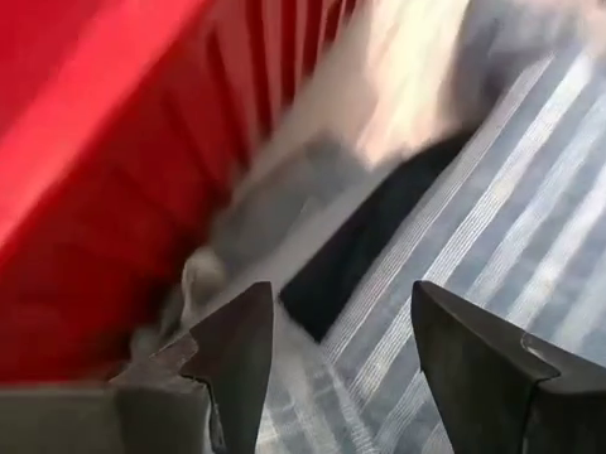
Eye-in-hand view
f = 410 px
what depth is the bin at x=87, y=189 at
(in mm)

117 mm

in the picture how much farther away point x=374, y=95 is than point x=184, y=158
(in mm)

158 mm

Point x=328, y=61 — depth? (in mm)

341 mm

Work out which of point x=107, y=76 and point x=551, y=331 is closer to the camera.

Point x=107, y=76

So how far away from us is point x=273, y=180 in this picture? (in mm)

308 mm

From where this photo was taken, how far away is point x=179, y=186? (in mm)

192 mm

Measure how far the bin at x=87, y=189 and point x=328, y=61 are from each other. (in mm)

271 mm

